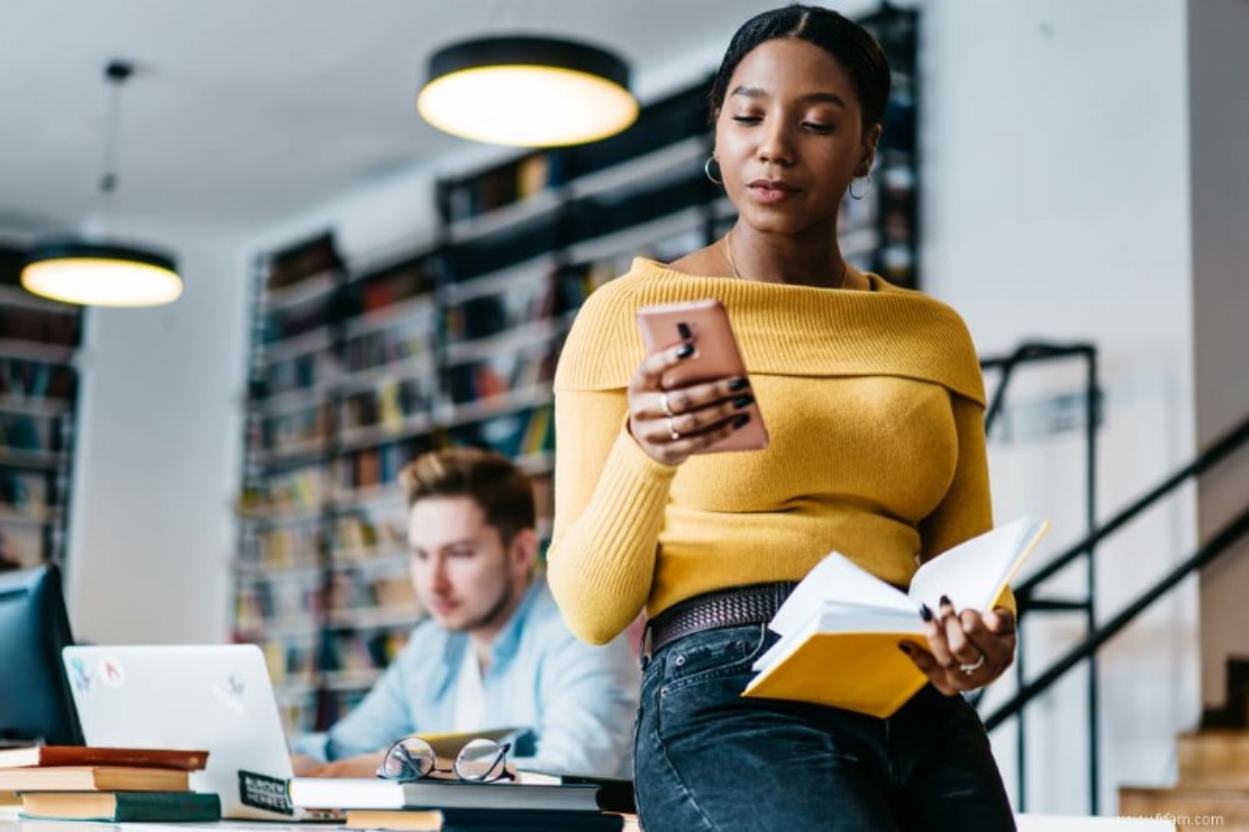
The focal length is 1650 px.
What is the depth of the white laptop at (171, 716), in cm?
188.1
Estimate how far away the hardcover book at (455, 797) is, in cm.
150.1
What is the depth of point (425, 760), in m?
1.510
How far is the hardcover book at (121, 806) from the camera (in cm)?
174.4
